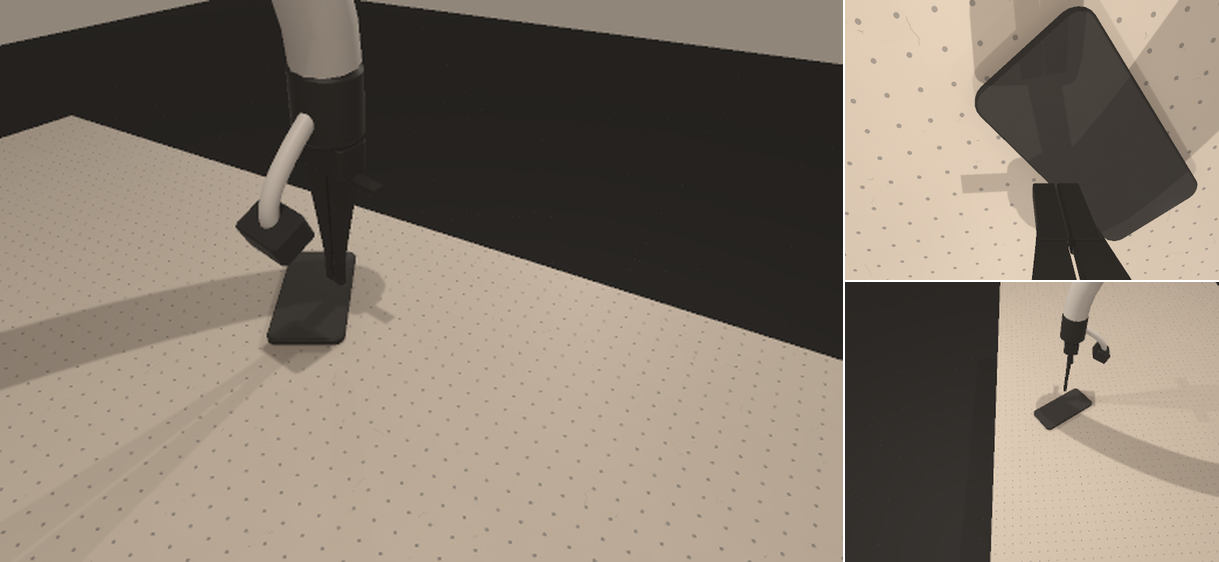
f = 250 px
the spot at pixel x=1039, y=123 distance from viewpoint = 12.9 centimeters
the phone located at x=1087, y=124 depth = 13.4 centimeters
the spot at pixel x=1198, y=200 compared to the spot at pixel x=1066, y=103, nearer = the spot at pixel x=1066, y=103
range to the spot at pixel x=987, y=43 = 11.5 centimeters
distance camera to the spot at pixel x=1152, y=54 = 13.2 centimeters
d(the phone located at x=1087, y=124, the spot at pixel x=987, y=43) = 6.5 centimeters
